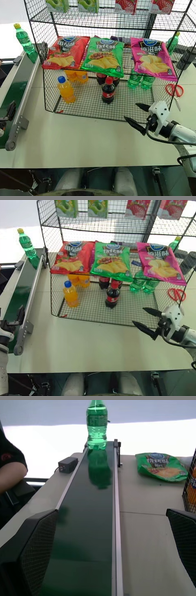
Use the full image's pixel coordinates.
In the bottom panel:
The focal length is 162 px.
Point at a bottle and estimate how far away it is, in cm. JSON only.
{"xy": [97, 424], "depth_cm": 47.7}
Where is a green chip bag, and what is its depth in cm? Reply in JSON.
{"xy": [162, 466], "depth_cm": 49.2}
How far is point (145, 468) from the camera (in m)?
0.485
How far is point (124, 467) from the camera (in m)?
0.543
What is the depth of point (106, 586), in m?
0.145
